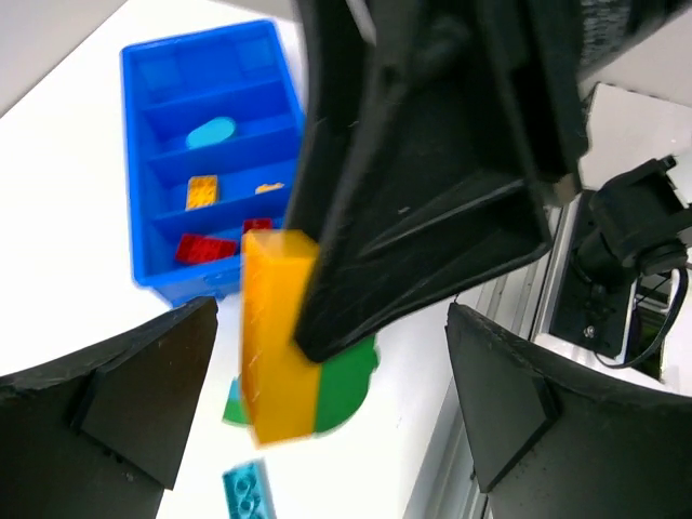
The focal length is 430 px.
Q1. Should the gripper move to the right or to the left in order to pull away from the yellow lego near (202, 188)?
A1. Right.

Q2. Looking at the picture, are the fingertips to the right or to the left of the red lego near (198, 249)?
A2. Right.

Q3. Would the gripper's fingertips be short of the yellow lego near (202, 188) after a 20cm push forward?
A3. Yes.

